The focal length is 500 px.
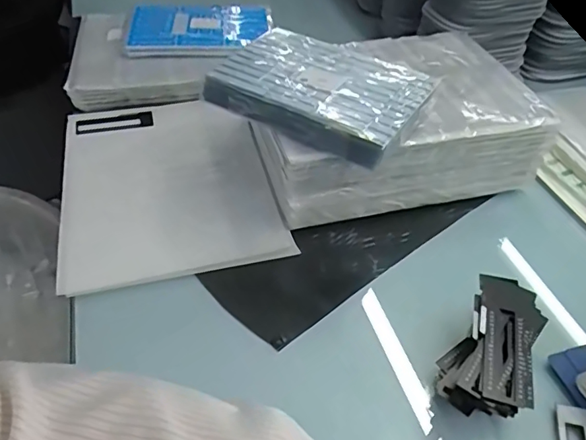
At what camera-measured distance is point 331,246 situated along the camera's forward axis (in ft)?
1.62

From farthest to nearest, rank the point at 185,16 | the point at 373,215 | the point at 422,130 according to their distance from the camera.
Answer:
the point at 185,16 → the point at 373,215 → the point at 422,130

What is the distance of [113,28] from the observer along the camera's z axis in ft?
2.19

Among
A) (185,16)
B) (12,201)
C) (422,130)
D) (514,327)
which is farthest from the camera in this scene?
(12,201)

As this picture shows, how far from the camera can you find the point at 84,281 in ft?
1.43

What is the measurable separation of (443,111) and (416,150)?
0.06 metres

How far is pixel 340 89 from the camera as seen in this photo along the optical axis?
43.0 centimetres

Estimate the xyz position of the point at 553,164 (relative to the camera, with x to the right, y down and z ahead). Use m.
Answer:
(0.284, -0.060, 0.543)

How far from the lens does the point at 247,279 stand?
0.47m

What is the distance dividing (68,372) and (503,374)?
0.28 meters

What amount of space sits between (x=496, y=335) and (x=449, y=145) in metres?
0.18

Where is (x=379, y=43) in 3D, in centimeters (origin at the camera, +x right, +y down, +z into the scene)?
(9.7, -19.7, 55.7)

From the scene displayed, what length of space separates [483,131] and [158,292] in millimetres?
326

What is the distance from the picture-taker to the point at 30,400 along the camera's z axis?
0.29 meters

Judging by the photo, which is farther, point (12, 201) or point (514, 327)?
point (12, 201)

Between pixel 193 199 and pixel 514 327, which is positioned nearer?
pixel 514 327

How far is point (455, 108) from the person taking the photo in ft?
1.57

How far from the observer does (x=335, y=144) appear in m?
0.41

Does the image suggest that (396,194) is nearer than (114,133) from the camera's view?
Yes

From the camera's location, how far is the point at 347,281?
1.696 ft

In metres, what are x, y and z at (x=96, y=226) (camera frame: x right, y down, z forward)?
(-0.182, 0.006, 0.461)

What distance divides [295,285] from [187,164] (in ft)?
0.55

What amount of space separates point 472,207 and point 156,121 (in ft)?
1.19
